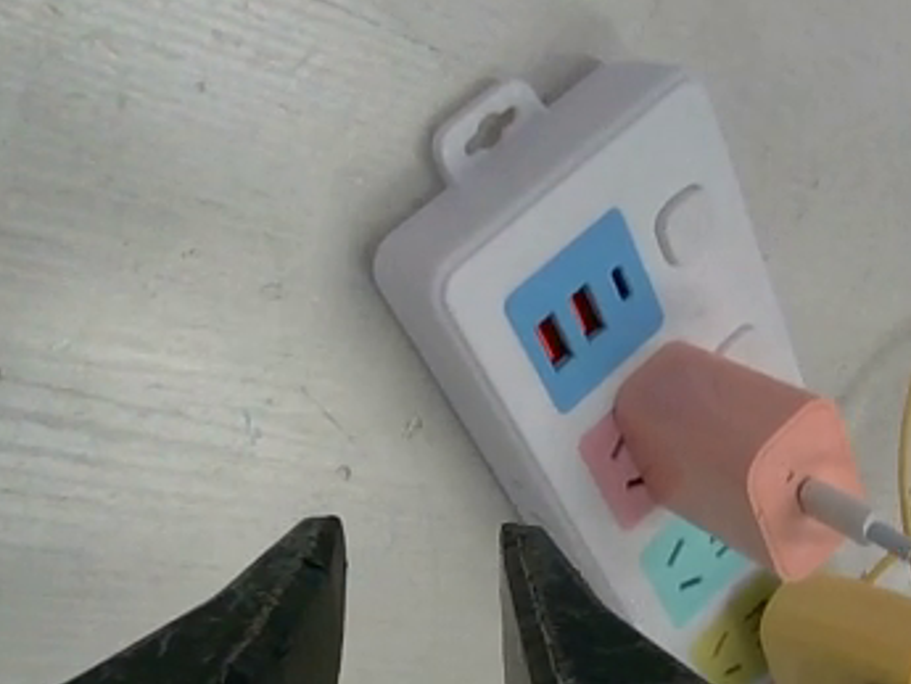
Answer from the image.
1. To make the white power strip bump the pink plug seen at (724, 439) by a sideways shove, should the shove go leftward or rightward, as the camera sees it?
rightward
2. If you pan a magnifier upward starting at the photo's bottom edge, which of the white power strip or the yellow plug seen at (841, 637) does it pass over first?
the yellow plug
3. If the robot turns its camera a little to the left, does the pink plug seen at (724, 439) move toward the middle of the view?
no
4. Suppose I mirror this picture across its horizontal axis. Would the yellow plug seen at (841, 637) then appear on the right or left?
right
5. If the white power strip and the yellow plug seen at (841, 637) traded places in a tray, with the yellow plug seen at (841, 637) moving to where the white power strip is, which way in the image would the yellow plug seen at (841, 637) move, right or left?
left
